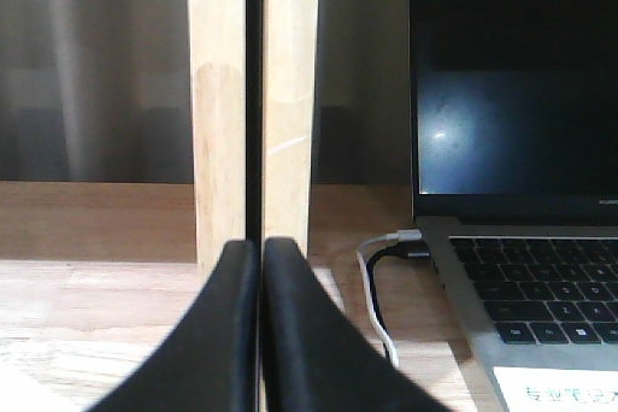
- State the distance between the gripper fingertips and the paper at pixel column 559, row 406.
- The gap is 26.4cm.
